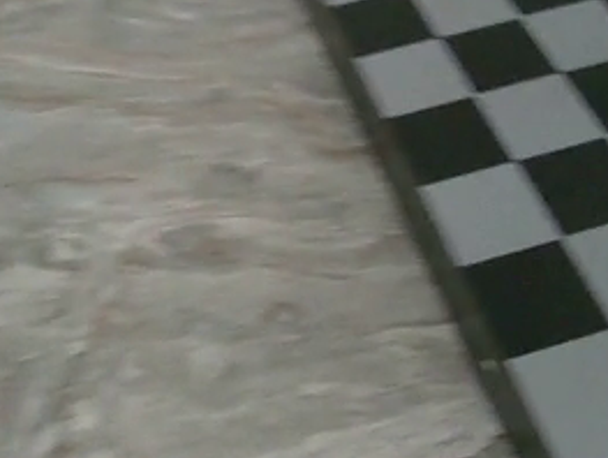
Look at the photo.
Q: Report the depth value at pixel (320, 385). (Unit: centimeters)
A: Somewhere near 35.2 centimeters.
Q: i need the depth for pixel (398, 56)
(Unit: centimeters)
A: Somewhere near 40.1 centimeters.
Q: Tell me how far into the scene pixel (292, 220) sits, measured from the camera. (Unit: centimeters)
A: Close to 40.1 centimeters.
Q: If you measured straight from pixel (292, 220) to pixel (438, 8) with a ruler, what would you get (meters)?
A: I'd say 0.122 meters.
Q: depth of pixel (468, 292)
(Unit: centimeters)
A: I'd say 32.6 centimeters.
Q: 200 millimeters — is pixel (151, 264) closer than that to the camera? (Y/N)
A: N.
